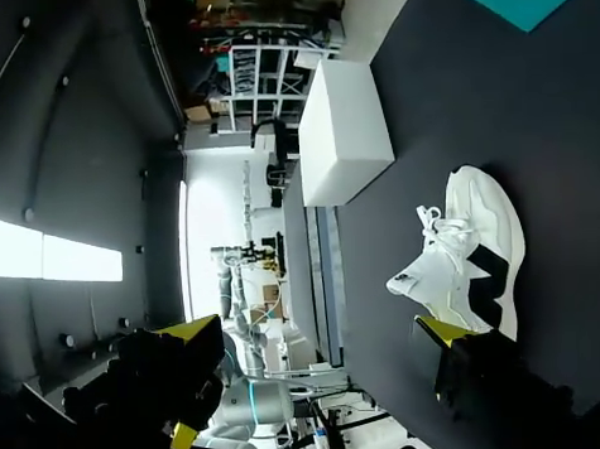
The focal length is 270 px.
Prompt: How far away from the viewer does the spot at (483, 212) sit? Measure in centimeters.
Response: 26.5 centimeters from the camera.

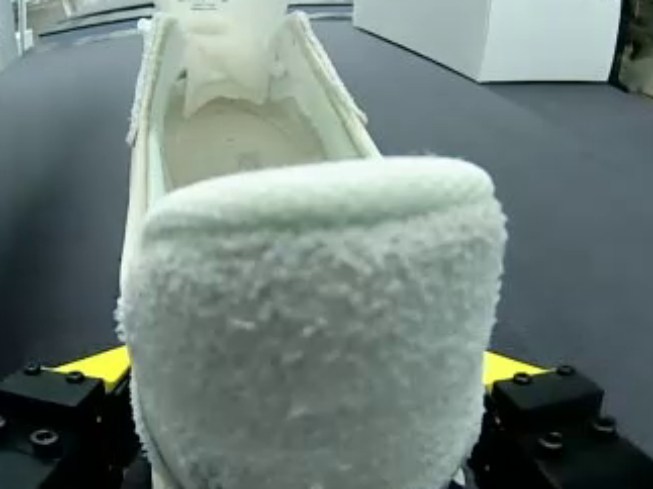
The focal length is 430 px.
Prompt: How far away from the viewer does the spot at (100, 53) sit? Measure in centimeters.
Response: 58.0 centimeters from the camera.

